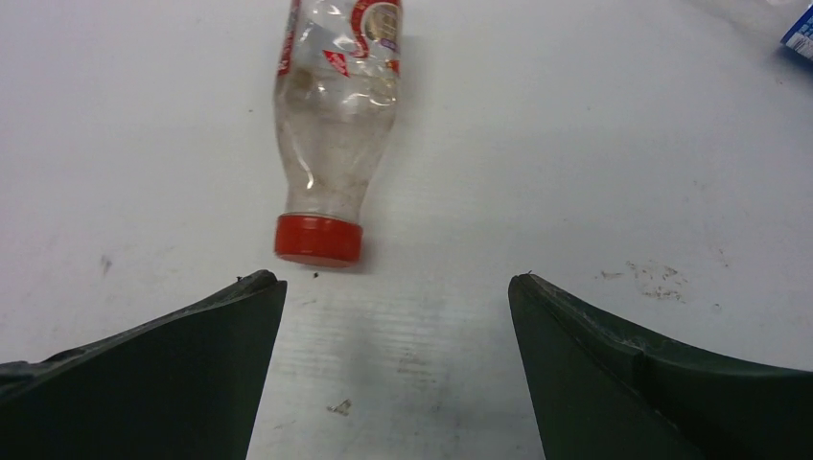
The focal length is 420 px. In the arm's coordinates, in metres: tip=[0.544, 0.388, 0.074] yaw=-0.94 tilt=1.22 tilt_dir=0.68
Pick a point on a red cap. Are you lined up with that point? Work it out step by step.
Red cap: at (317, 240)
Going straight down, the gripper lands at: (411, 306)
Gap right in the picture: about -0.038 m
Gap up in the picture: about 0.024 m
Picture right, in the arm's axes = (cos(yaw), sin(yaw)) = (cos(-0.94), sin(-0.94)) = (0.590, -0.808)
Picture up, in the arm's axes = (-sin(yaw), cos(yaw)) = (0.808, 0.590)
Move = gap right * picture right + gap up * picture up = -0.038 * (0.590, -0.808) + 0.024 * (0.808, 0.590) = (-0.003, 0.045) m
Target = tip + move = (0.544, 0.388) + (-0.003, 0.045) = (0.541, 0.433) m
Distance to move = sqrt((-0.003)^2 + 0.045^2) = 0.045 m
Lined up (within 0.02 m)? 0.045 >= 0.02, so no
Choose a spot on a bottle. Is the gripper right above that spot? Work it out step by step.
Bottle: at (336, 74)
Going straight down, the gripper lands at: (411, 306)
Gap right in the picture: about -0.029 m
Gap up in the picture: about 0.102 m
Picture right, in the arm's axes = (cos(yaw), sin(yaw)) = (cos(-0.94), sin(-0.94)) = (0.590, -0.808)
Picture up, in the arm's axes = (-sin(yaw), cos(yaw)) = (0.808, 0.590)
Move = gap right * picture right + gap up * picture up = -0.029 * (0.590, -0.808) + 0.102 * (0.808, 0.590) = (0.065, 0.084) m
Target = tip + move = (0.544, 0.388) + (0.065, 0.084) = (0.609, 0.472) m
Distance to move = sqrt(0.065^2 + 0.084^2) = 0.106 m
Lined up (within 0.02 m)? 0.106 >= 0.02, so no
